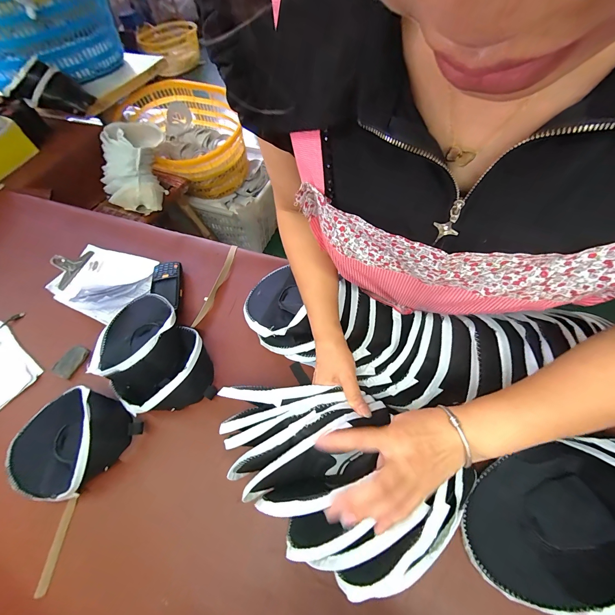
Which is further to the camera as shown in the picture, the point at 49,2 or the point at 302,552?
the point at 49,2

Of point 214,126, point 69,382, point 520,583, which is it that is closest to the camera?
point 520,583

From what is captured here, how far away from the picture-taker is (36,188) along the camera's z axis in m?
0.932

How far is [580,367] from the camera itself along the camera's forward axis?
296 mm

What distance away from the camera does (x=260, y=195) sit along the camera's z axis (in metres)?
1.333

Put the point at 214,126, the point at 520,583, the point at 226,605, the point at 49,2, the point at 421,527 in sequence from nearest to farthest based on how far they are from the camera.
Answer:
the point at 421,527
the point at 520,583
the point at 226,605
the point at 49,2
the point at 214,126

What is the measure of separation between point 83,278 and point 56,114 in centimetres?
74.1

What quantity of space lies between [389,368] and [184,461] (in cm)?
39.0

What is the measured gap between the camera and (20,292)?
71.8cm

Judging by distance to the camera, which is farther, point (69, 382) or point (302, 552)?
point (69, 382)

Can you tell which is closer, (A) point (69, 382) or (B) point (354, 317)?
(B) point (354, 317)

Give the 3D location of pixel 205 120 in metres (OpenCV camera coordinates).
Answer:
(-0.475, -0.876, 1.373)

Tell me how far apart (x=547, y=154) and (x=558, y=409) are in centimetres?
24.6

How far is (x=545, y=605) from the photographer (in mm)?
346

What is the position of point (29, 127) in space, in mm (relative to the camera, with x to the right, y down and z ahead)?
(-903, -586, 955)

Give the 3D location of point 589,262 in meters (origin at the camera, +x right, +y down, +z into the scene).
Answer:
(0.200, -0.032, 0.208)

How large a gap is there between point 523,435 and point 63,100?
1.493 m

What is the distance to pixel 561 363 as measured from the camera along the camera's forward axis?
1.025 ft

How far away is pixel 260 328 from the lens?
1.887 ft

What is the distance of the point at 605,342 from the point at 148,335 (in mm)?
692

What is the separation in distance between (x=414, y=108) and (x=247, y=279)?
55.9 cm

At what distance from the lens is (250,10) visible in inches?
7.25

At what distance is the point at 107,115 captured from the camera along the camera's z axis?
1.170 metres
